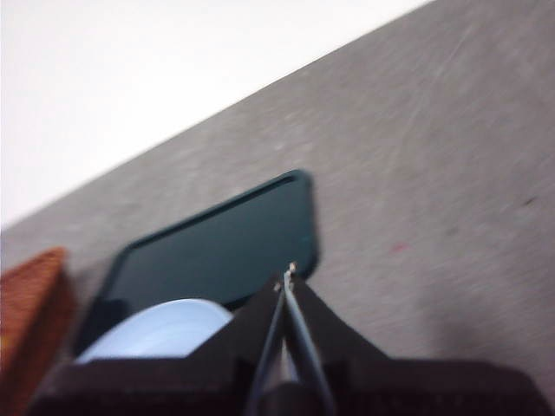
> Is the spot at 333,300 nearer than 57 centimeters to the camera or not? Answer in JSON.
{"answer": true}
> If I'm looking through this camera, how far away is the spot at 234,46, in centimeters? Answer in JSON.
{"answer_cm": 69.0}
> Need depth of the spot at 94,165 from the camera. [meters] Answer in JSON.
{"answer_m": 0.816}
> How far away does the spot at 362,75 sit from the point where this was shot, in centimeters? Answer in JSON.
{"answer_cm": 54.3}
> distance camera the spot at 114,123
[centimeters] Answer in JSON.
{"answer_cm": 76.6}
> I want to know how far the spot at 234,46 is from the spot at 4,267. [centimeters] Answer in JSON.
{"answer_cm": 56.2}
